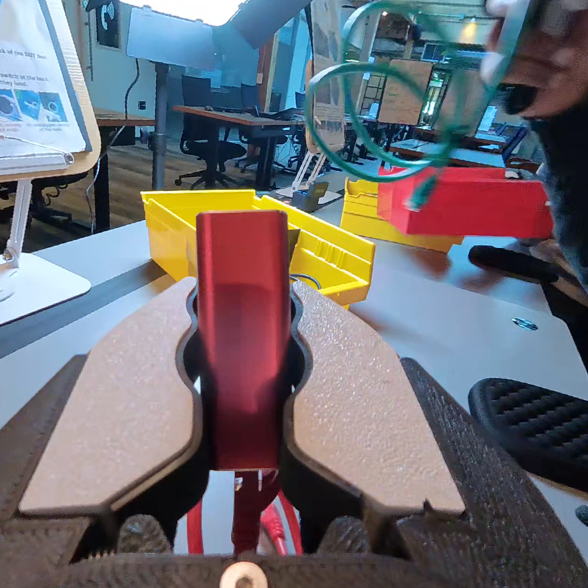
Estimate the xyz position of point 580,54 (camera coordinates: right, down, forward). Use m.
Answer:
(0.202, -0.171, 0.327)

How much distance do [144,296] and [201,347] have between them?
0.455 metres

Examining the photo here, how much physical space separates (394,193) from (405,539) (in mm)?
838

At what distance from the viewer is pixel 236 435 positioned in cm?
9.8

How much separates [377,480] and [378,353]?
3.5 cm

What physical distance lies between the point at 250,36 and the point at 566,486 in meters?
0.841

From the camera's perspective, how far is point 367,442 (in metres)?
0.074

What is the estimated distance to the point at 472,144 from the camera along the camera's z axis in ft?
11.095

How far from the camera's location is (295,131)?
433.8cm

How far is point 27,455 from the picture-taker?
0.209 ft

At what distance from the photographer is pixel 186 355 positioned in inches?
3.72

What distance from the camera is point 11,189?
2.023 m

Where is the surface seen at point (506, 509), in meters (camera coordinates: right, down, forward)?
(0.033, 0.034, 0.066)

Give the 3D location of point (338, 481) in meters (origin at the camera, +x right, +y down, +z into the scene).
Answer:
(0.007, 0.031, 0.067)

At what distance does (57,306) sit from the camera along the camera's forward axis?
0.454m

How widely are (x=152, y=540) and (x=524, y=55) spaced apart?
39.0cm

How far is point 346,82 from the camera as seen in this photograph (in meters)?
0.366

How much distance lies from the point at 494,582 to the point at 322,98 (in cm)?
129.9
